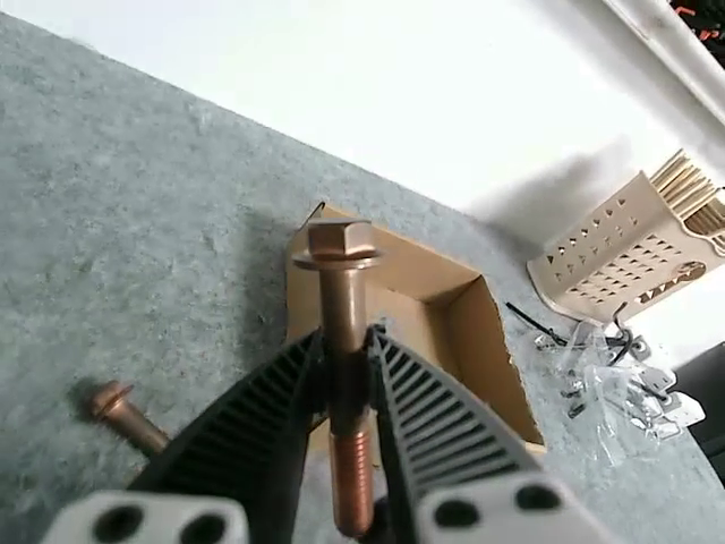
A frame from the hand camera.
Taking depth into account, what's the distance between the spot at pixel x=378, y=178 and the beige holder at x=633, y=252? Answer: 257 millimeters.
At what distance from the camera does the loose bolt at x=128, y=415 appear? Answer: 219 millimeters.
How far back is the beige holder at x=633, y=252 relative to the copper bolt at x=343, y=374, as seen by the camera? Answer: 381 millimeters.
Next: the spot at pixel x=378, y=178 or the spot at pixel x=581, y=212, which is closer to the camera? Answer: The spot at pixel x=378, y=178.
How much farther from the viewer is the spot at pixel x=630, y=519 than the spot at pixel x=308, y=467? Answer: 142 millimeters.
Depth to the spot at pixel x=164, y=469, please. Answer: 83 millimeters.
Please report the distance between the lens and the spot at pixel x=377, y=189. Answer: 503 millimeters.
What is the depth value of the spot at pixel x=124, y=357? Answer: 243 millimeters.
